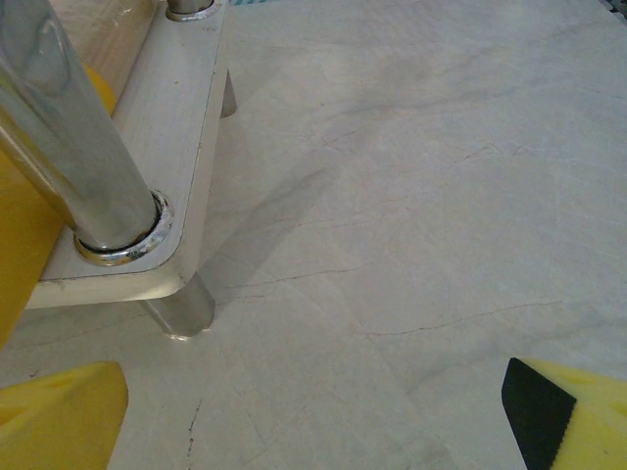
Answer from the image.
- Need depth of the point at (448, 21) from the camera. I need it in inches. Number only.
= 12.6
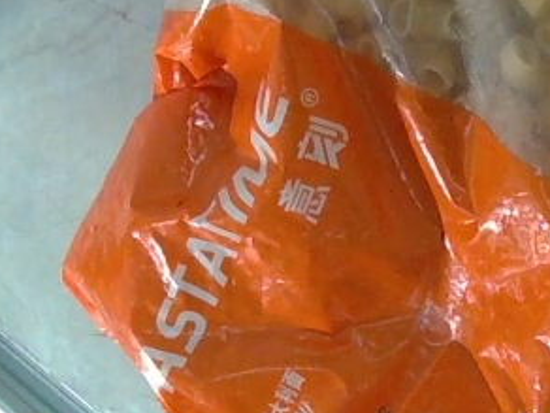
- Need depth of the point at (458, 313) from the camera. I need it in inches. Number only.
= 7.5
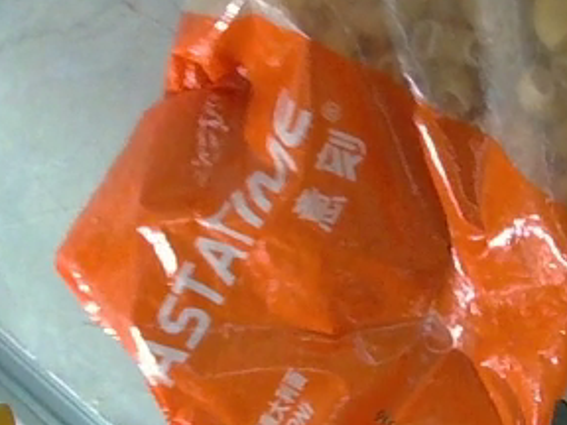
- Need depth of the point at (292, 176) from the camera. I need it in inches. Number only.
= 7.9
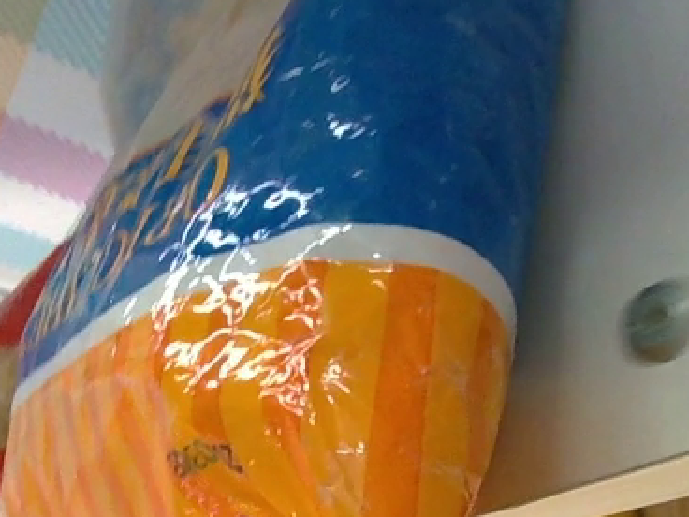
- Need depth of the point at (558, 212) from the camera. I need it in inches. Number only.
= 4.8
